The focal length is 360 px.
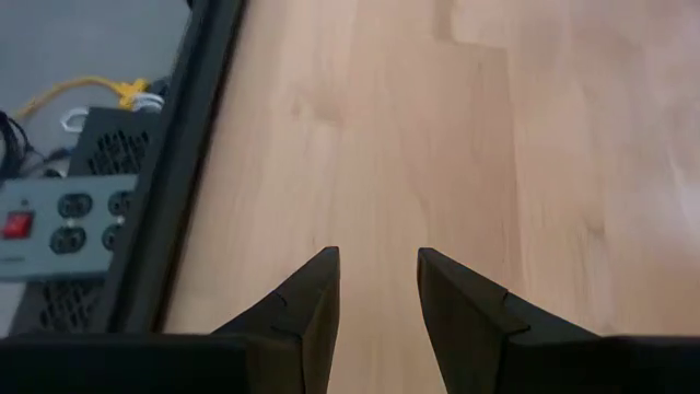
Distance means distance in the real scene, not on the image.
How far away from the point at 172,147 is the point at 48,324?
83 millimetres

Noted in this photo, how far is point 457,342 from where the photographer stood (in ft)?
0.253

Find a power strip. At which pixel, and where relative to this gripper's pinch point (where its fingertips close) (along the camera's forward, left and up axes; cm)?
[65, 223], offset (3.7, 13.0, 0.9)

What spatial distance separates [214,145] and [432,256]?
0.408 ft

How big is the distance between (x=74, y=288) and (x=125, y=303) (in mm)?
25

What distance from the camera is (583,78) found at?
0.207m

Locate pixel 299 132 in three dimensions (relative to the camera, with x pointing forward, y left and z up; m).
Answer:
(0.178, 0.027, 0.034)

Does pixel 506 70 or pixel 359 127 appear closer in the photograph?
pixel 359 127

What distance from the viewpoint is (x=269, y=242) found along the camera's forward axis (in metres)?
0.160

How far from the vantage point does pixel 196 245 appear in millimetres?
156

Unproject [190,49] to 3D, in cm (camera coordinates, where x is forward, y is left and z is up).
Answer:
(17.0, 7.8, 7.3)

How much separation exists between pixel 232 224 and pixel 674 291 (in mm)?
214

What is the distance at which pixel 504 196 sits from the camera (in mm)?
178

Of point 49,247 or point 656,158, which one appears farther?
point 656,158

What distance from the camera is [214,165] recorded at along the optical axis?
16.9 centimetres

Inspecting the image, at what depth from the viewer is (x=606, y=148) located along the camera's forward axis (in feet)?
0.634

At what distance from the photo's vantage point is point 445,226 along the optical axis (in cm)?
17.0

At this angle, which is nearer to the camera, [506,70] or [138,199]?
[138,199]
